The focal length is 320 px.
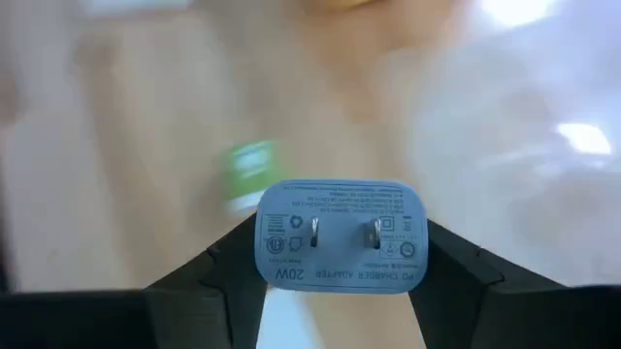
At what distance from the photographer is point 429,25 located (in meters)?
0.259

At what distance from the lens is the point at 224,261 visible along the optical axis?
68mm

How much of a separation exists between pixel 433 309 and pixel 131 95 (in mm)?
231

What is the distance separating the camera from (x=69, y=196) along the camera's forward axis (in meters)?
0.200

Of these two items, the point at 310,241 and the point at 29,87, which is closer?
the point at 310,241

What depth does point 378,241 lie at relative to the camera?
7.1 cm

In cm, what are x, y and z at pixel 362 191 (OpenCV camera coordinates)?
(1.3, 0.4, 7.8)

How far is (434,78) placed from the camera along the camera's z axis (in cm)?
24.5

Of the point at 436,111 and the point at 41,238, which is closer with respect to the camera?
the point at 41,238

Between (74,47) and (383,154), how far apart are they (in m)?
0.239

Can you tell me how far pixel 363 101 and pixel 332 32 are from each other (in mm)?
64

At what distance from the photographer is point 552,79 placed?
0.254 m

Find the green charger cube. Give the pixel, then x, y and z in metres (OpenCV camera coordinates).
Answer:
(250, 174), at (-0.033, -0.001, 0.181)

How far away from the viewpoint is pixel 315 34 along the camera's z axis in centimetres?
24.7

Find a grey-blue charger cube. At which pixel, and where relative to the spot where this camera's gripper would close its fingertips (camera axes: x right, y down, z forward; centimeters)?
(339, 236), offset (-0.3, -0.4, -3.4)

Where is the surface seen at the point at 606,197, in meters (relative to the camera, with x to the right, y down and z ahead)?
(0.220, 0.016, 0.230)

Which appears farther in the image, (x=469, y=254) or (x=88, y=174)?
(x=88, y=174)

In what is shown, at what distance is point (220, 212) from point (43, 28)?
195 millimetres

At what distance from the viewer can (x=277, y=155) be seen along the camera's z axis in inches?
8.58
